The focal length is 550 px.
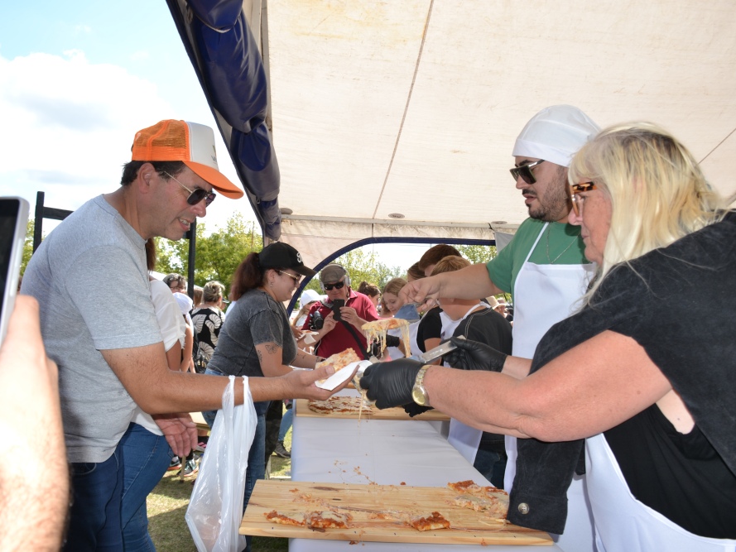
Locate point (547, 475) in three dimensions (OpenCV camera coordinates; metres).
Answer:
(0.53, 0.59, 1.63)

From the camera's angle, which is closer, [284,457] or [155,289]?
[155,289]

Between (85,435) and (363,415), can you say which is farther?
(363,415)

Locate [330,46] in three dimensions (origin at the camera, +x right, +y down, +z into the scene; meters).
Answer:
(-0.27, -1.68, 4.00)

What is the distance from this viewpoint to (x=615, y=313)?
1322 millimetres

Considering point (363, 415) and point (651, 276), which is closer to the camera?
point (651, 276)

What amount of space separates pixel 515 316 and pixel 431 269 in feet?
7.28

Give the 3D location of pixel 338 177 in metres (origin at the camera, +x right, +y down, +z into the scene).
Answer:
(-0.36, -1.18, 6.57)

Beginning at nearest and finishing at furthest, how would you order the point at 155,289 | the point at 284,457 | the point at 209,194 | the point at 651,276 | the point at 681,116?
the point at 651,276 → the point at 209,194 → the point at 155,289 → the point at 681,116 → the point at 284,457

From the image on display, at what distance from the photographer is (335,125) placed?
5224mm

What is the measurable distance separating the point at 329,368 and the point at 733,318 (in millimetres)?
1498

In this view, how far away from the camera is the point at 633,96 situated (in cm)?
476

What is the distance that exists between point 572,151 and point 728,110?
3.57m

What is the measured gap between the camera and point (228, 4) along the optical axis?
2126 mm

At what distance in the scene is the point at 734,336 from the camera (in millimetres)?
1243

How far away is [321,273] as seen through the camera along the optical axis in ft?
20.9

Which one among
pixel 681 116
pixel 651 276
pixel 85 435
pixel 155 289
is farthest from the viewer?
pixel 681 116

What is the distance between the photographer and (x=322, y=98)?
4738 millimetres

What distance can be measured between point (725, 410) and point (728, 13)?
11.7ft

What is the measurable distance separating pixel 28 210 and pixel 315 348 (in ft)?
18.9

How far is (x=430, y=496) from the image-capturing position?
2.03 metres

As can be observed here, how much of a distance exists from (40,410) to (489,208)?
24.6 ft

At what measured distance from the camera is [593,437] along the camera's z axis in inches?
60.4
